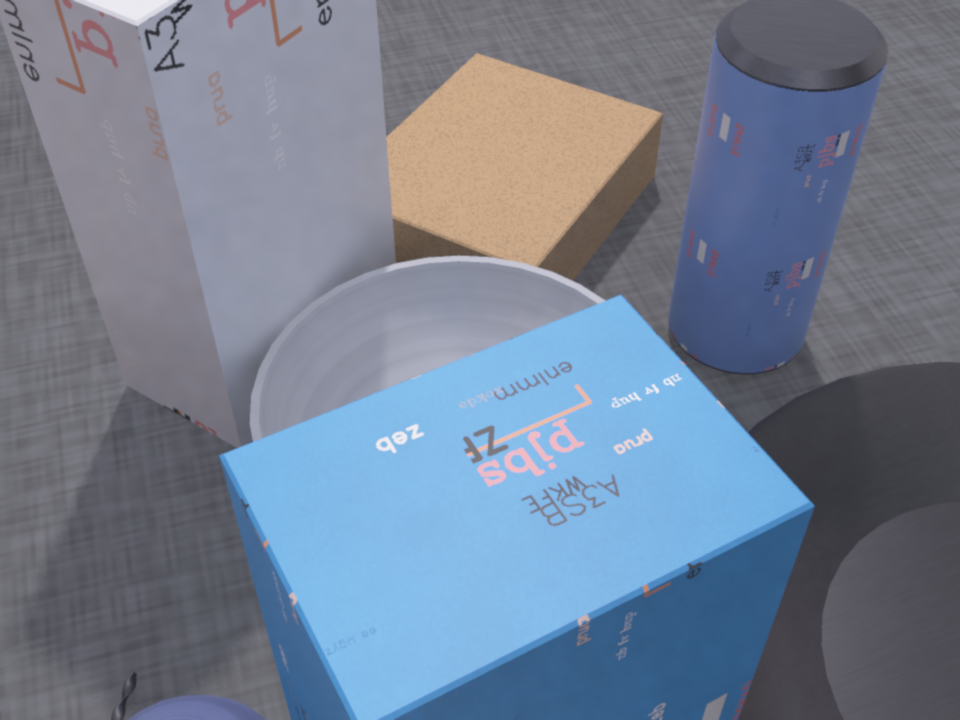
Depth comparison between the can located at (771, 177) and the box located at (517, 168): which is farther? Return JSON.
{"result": "box"}
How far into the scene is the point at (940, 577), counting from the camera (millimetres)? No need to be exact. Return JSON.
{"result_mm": 372}
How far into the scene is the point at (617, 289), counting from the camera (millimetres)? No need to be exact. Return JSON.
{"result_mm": 470}
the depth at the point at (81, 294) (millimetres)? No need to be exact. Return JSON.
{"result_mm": 469}
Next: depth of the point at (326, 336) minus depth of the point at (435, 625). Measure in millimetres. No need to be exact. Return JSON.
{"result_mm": 226}
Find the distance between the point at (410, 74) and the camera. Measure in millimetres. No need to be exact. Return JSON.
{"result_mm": 577}
